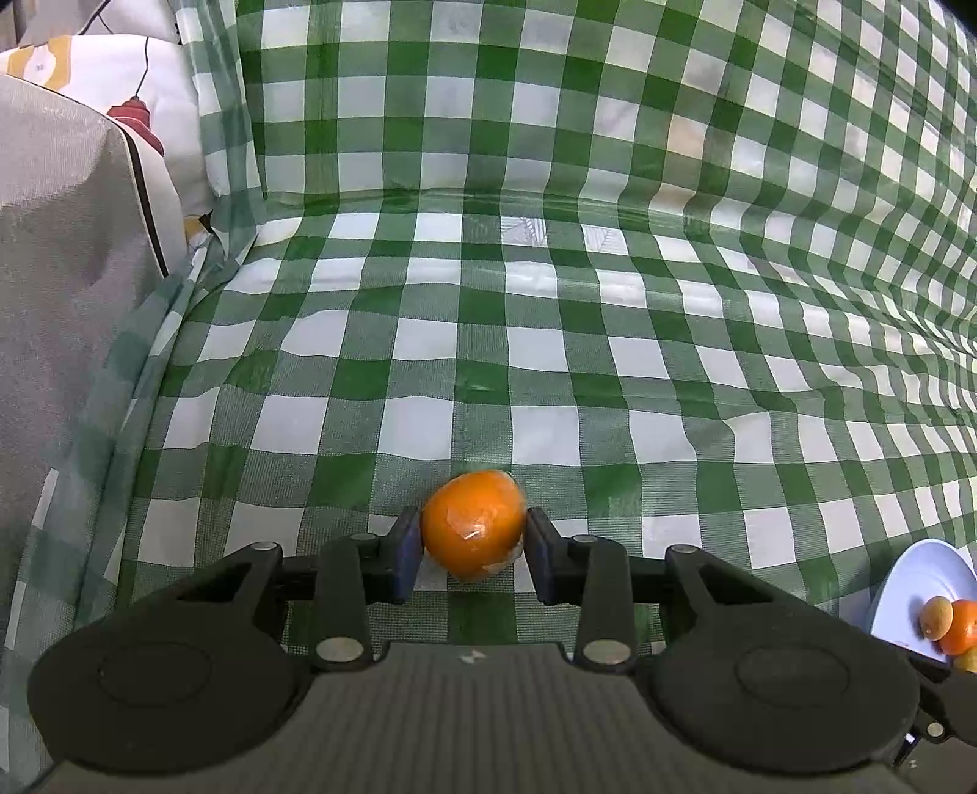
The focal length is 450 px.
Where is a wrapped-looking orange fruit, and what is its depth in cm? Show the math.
Position in the image: (473, 522)
Edge pixels: (434, 558), (520, 489)
Apparent size = sqrt((520 - 434)^2 + (558 - 489)^2) = 110 px
True size: about 3.6 cm
Distance from the camera = focal length * true size / apparent size = 450 * 3.6 / 110 = 14.7 cm
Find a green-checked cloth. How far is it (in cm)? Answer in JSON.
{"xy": [656, 263], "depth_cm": 30.0}
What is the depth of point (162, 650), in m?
0.05
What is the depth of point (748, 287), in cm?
29.1
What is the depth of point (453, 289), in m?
0.26
